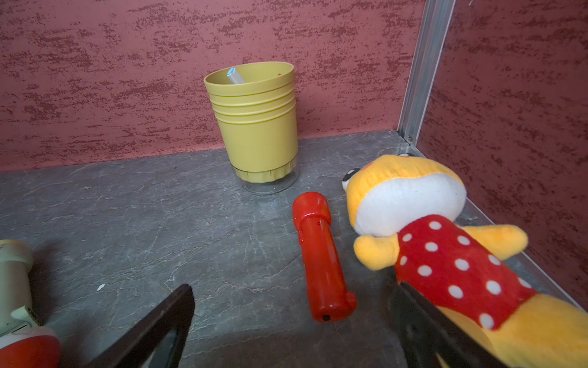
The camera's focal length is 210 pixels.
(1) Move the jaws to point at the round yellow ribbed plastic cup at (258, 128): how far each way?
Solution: Left: 42 mm; up: 29 mm.
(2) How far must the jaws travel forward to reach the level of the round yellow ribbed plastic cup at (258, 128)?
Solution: About 189 mm.
